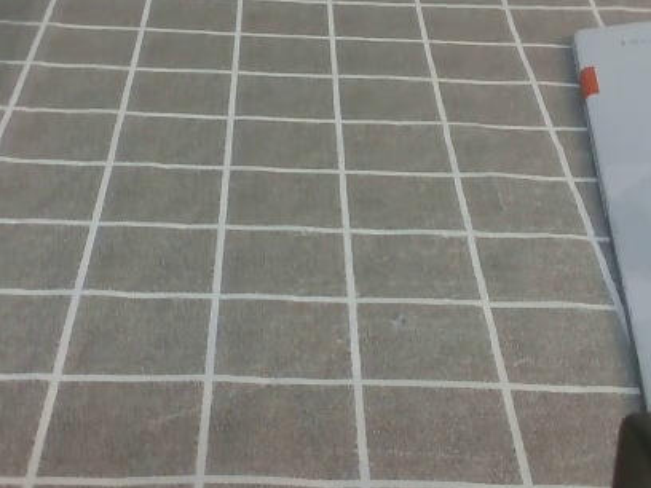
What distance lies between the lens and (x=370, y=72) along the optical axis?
49.2 cm

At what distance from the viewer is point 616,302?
368 mm

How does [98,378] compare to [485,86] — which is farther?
[485,86]

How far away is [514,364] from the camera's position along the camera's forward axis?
0.339m

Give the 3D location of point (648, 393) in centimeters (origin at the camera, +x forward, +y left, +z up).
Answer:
(33.2, -11.0, -5.1)

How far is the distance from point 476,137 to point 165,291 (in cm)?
17.3

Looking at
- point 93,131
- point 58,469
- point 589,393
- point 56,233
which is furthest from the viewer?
point 93,131

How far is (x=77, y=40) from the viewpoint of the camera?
49.8 centimetres

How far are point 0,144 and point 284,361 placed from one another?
0.178 m

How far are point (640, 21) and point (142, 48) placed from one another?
28.0 centimetres

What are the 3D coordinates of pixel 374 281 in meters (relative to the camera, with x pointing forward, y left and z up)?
(0.369, -0.019, -0.014)

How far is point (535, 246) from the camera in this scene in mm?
391

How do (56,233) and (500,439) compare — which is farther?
(56,233)

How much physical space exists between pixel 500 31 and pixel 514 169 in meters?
0.135

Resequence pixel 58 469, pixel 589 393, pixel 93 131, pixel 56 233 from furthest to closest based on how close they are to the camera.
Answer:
pixel 93 131, pixel 56 233, pixel 589 393, pixel 58 469

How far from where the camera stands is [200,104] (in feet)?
1.506

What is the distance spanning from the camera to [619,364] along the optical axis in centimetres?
34.2

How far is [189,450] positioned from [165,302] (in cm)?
6.8

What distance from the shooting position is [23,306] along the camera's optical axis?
0.347 metres

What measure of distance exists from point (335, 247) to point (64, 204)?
11.3 centimetres

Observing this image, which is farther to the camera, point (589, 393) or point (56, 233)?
point (56, 233)

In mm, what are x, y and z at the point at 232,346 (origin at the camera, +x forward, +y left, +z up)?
(338, 33, -36)

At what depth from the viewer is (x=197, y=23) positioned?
0.522 metres
